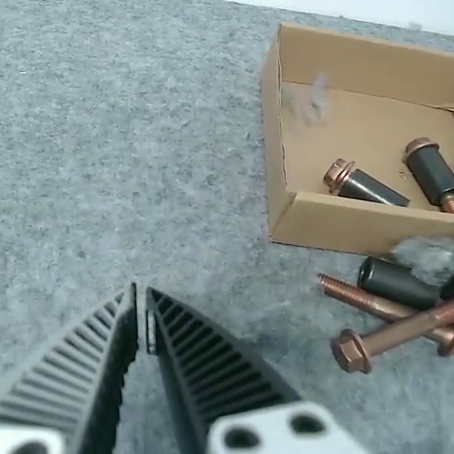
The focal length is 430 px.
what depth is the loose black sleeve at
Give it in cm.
It's roughly 20.0 cm from the lens.

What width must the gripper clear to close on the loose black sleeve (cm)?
Around 1.6 cm across.

